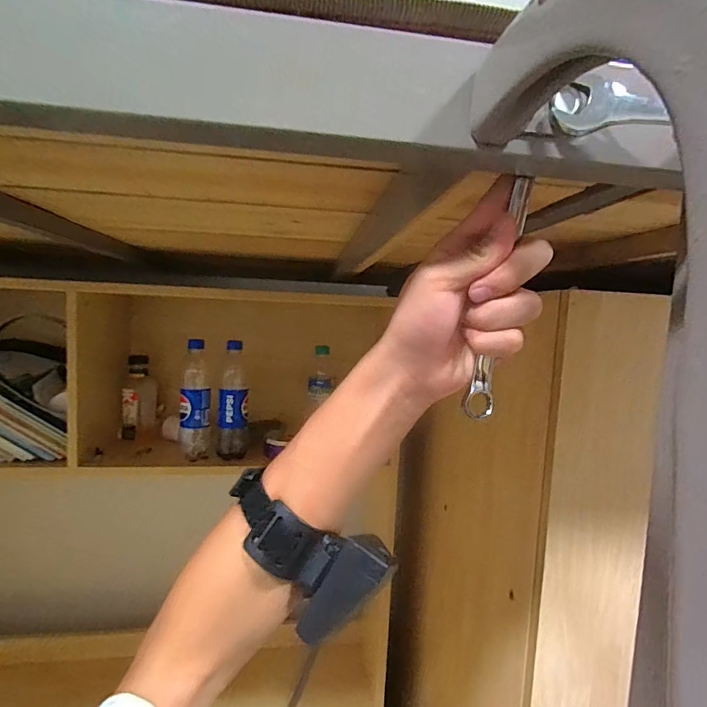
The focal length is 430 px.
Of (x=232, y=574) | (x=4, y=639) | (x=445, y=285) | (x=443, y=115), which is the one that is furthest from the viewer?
(x=4, y=639)

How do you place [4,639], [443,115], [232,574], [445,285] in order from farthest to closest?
1. [4,639]
2. [232,574]
3. [445,285]
4. [443,115]

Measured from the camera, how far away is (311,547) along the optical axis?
0.273 metres

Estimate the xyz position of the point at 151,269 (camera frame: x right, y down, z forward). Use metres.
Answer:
(-0.529, -0.221, 1.111)

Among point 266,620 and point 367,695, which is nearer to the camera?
point 266,620

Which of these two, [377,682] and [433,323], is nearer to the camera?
[433,323]

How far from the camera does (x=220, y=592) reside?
263 millimetres

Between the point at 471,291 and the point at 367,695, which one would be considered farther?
the point at 367,695

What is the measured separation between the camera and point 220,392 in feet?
2.742

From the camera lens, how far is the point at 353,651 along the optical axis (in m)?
1.007

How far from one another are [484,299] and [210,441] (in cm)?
74.6

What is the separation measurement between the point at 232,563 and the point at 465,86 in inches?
11.61

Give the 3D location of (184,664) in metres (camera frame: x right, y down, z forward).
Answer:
(-0.099, 0.182, 0.249)

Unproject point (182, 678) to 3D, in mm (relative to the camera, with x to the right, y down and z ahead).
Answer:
(-99, 188, 246)

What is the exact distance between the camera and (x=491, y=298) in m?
0.247

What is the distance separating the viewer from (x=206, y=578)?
0.266 metres

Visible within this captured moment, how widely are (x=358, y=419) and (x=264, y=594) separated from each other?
12.5 centimetres

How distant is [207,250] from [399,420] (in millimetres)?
606

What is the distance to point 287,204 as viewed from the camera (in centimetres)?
44.3

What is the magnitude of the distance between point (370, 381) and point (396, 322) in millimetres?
42

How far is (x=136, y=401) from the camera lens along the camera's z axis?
91.4cm

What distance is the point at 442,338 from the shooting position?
255 mm

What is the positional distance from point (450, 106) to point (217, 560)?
288 millimetres
